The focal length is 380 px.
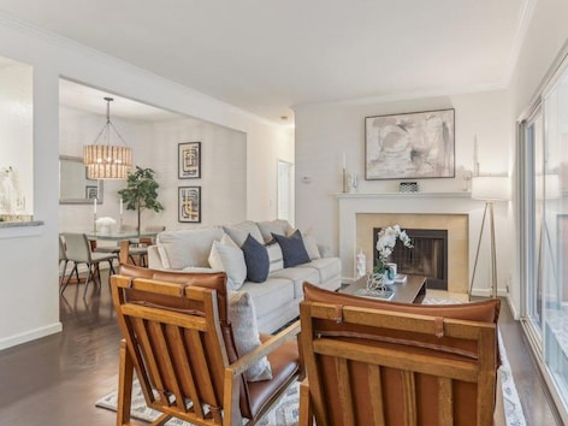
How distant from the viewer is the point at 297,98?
5.48 meters

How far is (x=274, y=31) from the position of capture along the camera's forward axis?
3.37 metres

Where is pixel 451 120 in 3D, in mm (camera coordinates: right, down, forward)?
(2210, -1210, 4762)

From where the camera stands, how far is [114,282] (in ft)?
5.25

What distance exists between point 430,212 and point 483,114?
142cm

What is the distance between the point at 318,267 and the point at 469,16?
9.23 ft

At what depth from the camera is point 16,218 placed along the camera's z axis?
357 cm

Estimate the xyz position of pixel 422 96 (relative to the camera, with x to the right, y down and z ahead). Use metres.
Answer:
(1.89, -1.58, 4.95)

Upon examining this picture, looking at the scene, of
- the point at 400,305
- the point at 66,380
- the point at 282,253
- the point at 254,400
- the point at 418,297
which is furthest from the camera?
the point at 282,253

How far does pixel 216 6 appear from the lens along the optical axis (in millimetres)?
2974

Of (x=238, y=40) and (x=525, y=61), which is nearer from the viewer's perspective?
(x=525, y=61)

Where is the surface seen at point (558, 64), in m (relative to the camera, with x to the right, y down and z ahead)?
(1.54, -0.83, 1.98)

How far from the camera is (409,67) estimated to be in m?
4.13

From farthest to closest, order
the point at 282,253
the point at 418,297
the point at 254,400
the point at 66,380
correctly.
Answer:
the point at 282,253, the point at 418,297, the point at 66,380, the point at 254,400

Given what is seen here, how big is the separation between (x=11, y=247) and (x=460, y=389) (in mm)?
3599

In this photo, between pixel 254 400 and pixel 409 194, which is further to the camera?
pixel 409 194

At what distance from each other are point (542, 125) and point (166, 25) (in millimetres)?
3166

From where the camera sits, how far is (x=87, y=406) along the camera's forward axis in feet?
7.67

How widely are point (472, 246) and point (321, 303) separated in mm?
4231

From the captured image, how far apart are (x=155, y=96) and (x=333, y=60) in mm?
2184

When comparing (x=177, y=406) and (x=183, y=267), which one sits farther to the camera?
(x=183, y=267)

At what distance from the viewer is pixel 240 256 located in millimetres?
3407

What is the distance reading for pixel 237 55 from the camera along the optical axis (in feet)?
13.0
